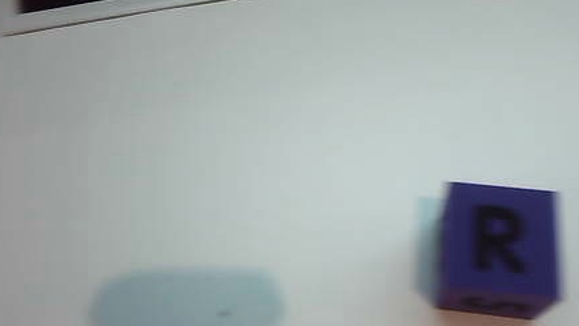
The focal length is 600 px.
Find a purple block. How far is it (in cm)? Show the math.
Location: (499, 237)
Endpoints: (441, 245), (555, 256)
Apparent span = √((555 - 441)² + (256 - 245)²) = 115 px
Real span ≈ 4.9 cm
Distance from the camera = focal length · real span / apparent span = 600 · 4.9 / 115 = 25.6 cm
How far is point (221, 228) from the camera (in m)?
0.32
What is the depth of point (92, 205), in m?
0.32
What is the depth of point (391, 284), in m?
0.31
